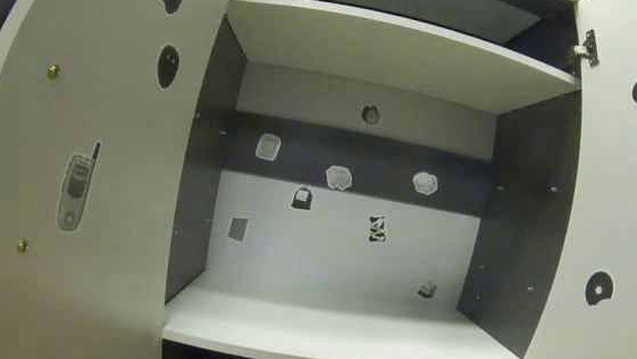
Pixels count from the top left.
In the real scene, point column 420, row 352 and point column 31, row 115 are separated by 46.2 cm, point to point.
A string stretched from point column 172, row 118 to point column 14, row 258 would measure 21.3 cm.
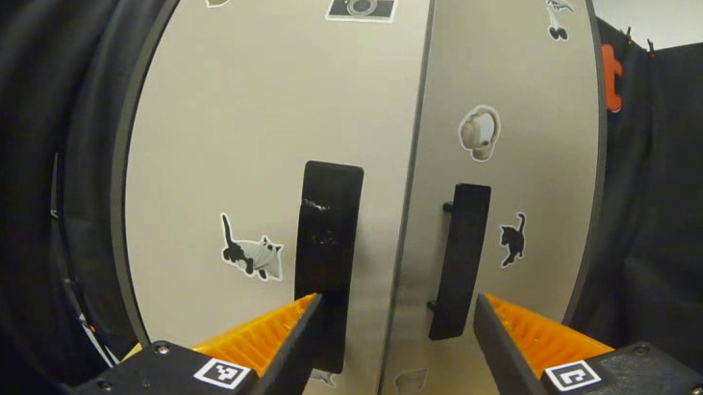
In the real scene, point column 246, row 198 and point column 166, row 284 are separated by 11.0 cm, point to point.
A string stretched from point column 660, row 209 to point column 391, row 32 would measure 99.1 cm.
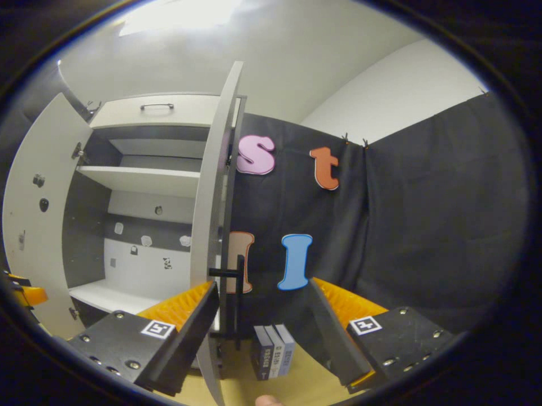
In the real scene, point column 395, row 298 and point column 324, row 255 are separated by 50.7 cm, point to point.
A string stretched from point column 293, row 303 to point column 330, row 78 would measure 239.1 cm.
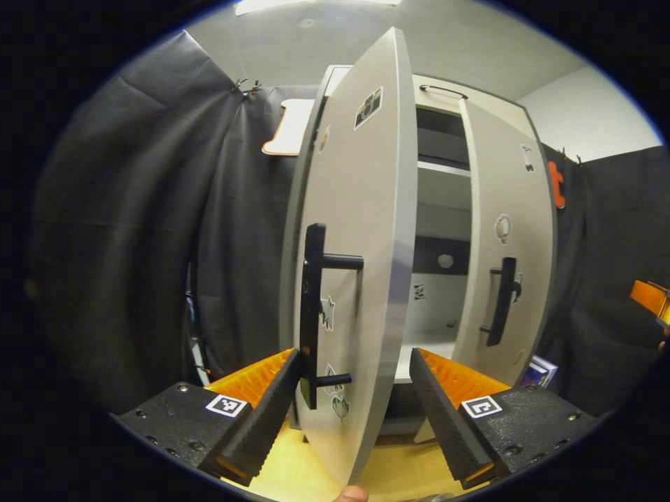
In the real scene, point column 200, row 284 and point column 259, row 209 are separated by 32.9 cm, point to point.
A string stretched from point column 440, row 109 to point column 265, row 113 would measure 66.7 cm.
